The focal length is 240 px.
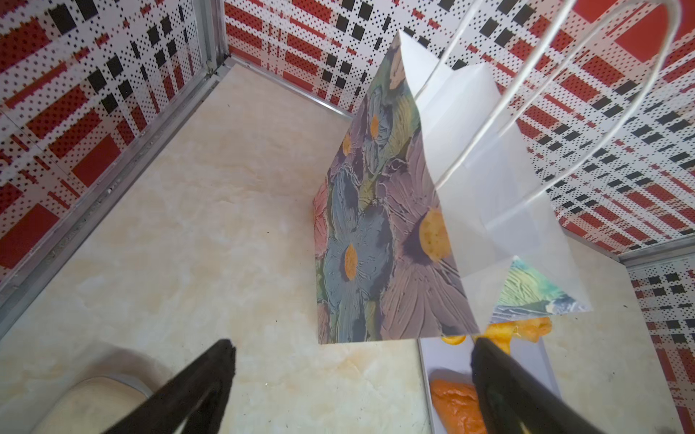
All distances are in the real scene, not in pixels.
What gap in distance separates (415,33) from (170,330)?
0.538 metres

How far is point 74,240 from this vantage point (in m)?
0.293

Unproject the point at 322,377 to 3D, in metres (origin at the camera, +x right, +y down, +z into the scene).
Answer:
(-0.039, 0.197, 0.315)

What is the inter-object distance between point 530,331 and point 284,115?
0.568 m

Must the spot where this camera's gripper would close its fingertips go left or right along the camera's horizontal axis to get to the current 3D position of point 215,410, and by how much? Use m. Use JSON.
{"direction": "left", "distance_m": 0.045}

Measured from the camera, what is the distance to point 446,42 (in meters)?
0.418

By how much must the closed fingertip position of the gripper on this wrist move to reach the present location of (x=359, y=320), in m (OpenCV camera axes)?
(0.007, 0.039, 0.127)

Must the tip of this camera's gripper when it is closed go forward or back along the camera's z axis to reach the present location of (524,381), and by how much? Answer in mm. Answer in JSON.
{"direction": "back", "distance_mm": 24}

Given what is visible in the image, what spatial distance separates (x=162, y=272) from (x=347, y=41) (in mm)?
454

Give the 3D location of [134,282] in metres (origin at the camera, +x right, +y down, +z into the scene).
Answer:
(-0.256, 0.075, 0.286)

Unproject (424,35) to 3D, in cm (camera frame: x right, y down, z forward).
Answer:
(12.3, -28.6, 41.9)

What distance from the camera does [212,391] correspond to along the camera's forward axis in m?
0.081

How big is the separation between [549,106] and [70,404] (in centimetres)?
74.9

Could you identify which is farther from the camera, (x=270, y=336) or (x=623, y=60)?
(x=623, y=60)

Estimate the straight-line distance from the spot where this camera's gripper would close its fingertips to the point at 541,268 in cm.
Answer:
12.3

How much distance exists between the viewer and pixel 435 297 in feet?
0.440

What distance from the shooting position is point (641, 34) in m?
0.355

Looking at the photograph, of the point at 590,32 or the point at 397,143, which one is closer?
the point at 397,143

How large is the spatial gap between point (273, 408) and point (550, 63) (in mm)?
631

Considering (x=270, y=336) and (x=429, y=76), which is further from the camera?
(x=270, y=336)

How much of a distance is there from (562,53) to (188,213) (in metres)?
0.619

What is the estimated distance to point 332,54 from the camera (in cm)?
47.5

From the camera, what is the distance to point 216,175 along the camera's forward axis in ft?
1.222

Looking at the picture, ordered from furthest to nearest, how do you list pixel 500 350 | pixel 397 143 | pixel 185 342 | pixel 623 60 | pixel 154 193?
pixel 623 60
pixel 154 193
pixel 185 342
pixel 397 143
pixel 500 350

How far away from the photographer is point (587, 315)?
54.7 cm

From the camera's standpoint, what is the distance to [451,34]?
16.08 inches

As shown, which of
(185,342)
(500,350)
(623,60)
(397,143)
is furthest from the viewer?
(623,60)
